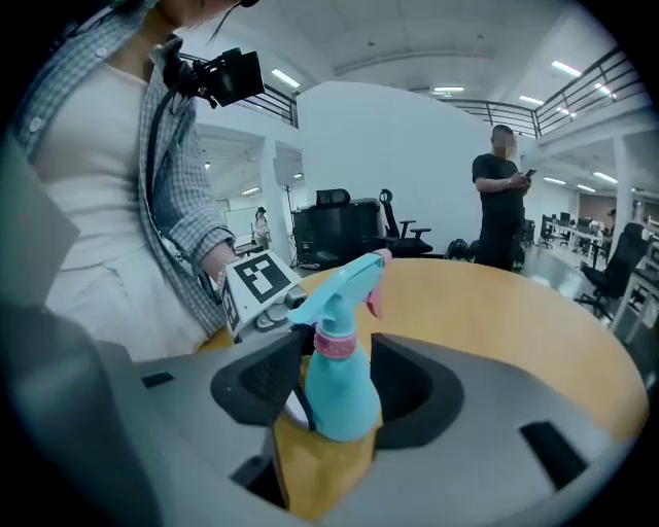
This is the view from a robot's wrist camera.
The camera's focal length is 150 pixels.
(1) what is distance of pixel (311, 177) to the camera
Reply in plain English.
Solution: The distance from the camera to pixel (311, 177) comes out to 2.99 m.
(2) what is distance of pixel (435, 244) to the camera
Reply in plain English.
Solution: The distance from the camera to pixel (435, 244) comes out to 2.33 m.
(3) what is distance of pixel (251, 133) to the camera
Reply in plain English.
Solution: The distance from the camera to pixel (251, 133) comes out to 2.17 m.
